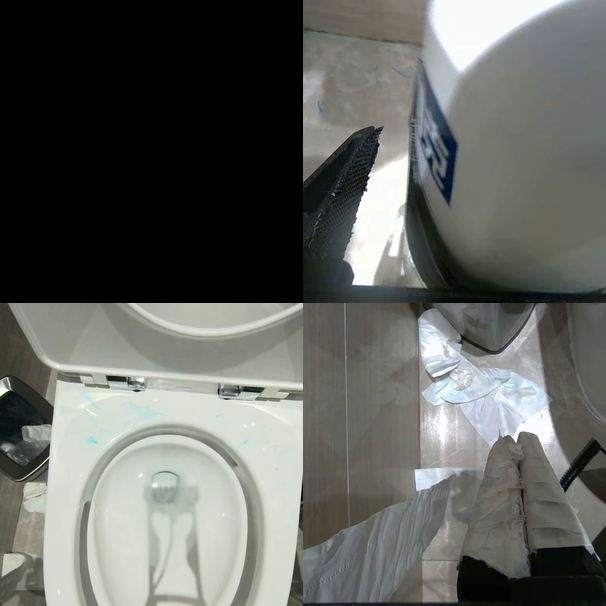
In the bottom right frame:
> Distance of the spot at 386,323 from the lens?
around 0.433 m
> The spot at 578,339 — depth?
around 0.518 m
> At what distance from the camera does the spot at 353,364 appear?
around 0.346 m
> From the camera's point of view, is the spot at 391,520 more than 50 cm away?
nope
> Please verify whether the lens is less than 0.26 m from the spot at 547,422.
nope
